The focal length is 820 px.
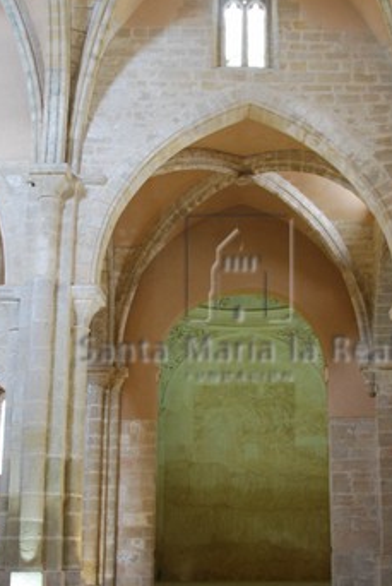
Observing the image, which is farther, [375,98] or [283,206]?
[283,206]

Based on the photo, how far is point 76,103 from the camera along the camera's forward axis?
11.4m

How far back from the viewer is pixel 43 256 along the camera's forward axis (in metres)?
10.7

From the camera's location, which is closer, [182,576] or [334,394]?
[334,394]

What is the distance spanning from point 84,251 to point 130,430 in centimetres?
619

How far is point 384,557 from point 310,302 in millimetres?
5295

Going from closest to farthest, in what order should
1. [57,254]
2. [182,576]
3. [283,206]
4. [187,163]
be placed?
[57,254]
[187,163]
[283,206]
[182,576]

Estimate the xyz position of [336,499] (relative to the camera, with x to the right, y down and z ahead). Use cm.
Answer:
(272, 399, 1565)

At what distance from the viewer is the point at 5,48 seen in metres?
12.2

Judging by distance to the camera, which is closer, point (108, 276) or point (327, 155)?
point (327, 155)

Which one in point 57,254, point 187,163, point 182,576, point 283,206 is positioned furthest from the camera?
point 182,576

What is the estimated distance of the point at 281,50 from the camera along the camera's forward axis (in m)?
11.9

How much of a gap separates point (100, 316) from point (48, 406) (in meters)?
6.50

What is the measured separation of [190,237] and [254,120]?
512 centimetres

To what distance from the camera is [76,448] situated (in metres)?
10.3

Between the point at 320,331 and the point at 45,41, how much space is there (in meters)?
8.31

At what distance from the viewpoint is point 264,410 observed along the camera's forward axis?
22.1 metres

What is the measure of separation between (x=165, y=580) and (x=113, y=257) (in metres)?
9.03

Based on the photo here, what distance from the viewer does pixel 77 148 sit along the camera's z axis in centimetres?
1137

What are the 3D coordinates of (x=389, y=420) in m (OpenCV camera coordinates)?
(3.72, 2.45, 15.52)

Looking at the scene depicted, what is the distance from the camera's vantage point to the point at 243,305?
2169cm

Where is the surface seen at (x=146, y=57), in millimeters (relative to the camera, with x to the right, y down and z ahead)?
(-709, -3388, 11903)

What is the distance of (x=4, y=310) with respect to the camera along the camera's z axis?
54.2 ft
